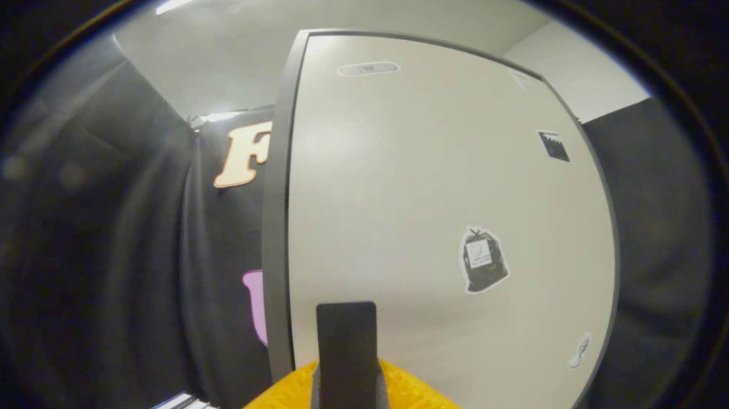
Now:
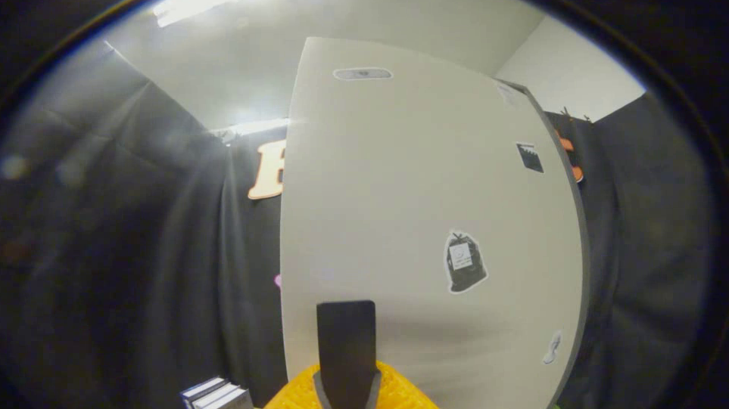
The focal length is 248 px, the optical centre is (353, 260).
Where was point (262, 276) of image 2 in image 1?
[228, 274]
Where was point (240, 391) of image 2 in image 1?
out of view
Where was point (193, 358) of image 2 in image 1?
[156, 369]
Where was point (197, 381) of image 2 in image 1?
[162, 398]
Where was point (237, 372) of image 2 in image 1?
[206, 383]
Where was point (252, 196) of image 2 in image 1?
[218, 185]
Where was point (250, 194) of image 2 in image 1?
[217, 182]
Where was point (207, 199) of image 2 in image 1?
[169, 188]
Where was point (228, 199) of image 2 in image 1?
[193, 188]
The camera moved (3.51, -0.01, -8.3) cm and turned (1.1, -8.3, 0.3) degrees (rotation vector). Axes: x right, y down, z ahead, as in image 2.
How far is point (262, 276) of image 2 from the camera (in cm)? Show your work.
Match in image 1: (228, 274)
Lens distortion: too large to triangulate
Depth ~ 83.0 cm
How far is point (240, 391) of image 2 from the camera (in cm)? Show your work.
Match in image 1: out of view, so can't triangulate
Depth ~ 45.5 cm
